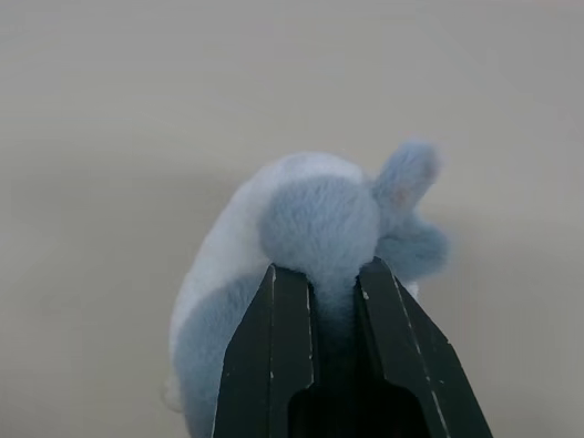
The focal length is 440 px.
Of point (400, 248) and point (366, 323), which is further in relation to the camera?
point (400, 248)

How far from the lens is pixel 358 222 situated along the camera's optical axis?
0.086m

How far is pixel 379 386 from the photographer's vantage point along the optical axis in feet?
0.206

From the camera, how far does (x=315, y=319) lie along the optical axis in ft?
0.245

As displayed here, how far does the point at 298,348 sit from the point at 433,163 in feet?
0.193

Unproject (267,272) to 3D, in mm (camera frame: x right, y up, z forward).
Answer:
(-5, -10, 81)

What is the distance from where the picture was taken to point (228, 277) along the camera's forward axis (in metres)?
0.096

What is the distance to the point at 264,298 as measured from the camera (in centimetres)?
7.3

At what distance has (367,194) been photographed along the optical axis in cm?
9.2

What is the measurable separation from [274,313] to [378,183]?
4.2 centimetres

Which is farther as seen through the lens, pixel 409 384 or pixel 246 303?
pixel 246 303

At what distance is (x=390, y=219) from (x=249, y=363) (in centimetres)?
4.8

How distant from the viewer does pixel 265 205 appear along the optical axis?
0.091 meters

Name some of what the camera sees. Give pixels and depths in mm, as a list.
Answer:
- fuzzy pale-blue toy [296,231]: 84 mm

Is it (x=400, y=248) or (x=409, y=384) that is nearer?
(x=409, y=384)

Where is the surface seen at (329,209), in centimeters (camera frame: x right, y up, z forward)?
(0.7, 0.2, 8.5)

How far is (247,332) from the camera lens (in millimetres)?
68
